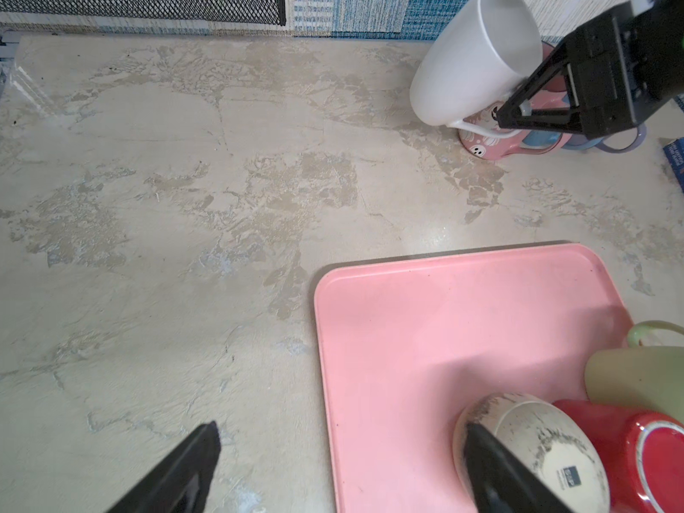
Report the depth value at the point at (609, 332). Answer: 35.1 centimeters
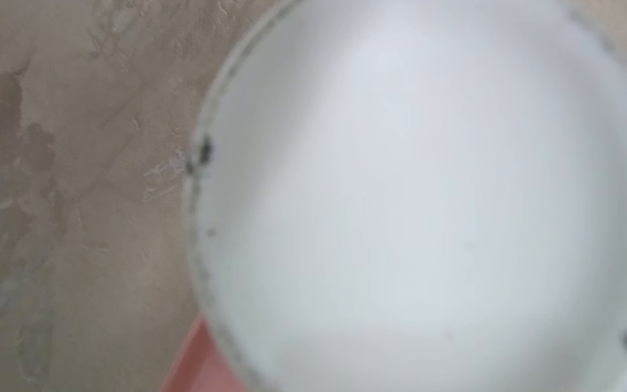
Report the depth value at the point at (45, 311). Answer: 16.1 centimeters
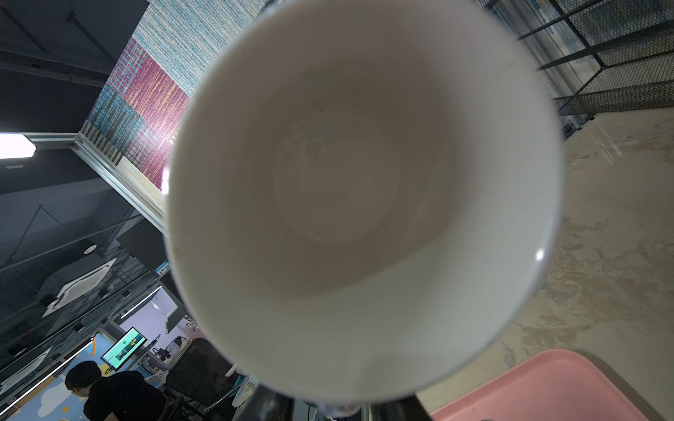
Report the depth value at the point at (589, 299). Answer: 30.2 centimeters
